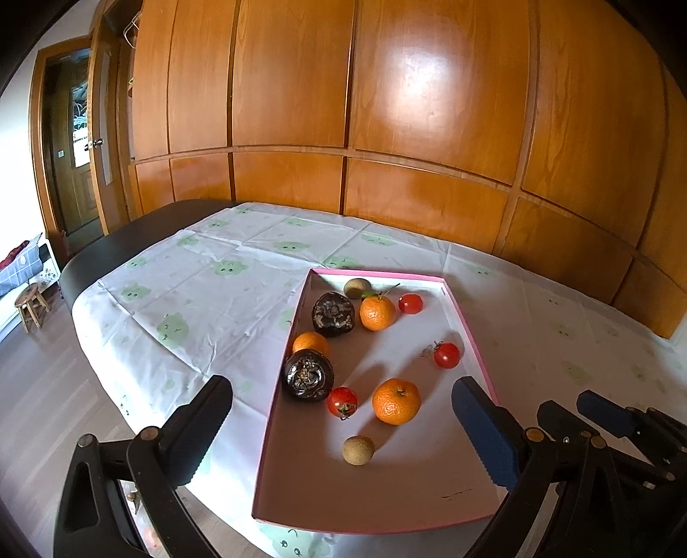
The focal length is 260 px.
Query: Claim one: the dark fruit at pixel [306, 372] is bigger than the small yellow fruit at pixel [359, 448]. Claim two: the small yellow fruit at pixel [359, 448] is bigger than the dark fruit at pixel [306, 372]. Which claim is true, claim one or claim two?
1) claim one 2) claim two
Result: 1
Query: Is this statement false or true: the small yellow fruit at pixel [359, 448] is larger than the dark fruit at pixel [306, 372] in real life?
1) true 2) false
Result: 2
